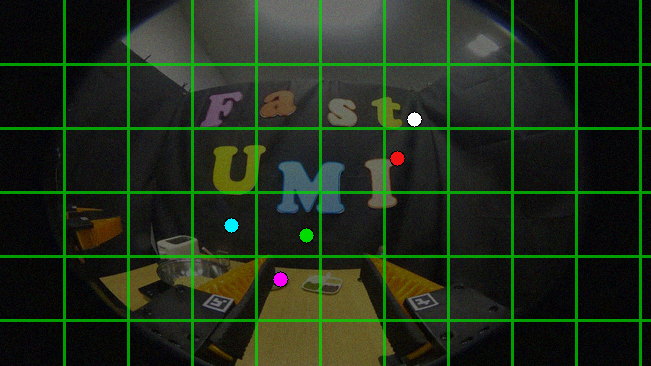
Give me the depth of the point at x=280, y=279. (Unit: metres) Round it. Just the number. 0.69
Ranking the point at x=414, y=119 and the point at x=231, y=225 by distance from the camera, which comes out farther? point at x=414, y=119
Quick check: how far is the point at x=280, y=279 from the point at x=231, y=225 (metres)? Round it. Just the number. 0.46
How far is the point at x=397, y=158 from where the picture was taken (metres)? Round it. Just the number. 1.01
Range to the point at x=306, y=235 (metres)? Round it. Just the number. 0.92
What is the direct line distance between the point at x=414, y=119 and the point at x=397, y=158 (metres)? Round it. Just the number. 0.38
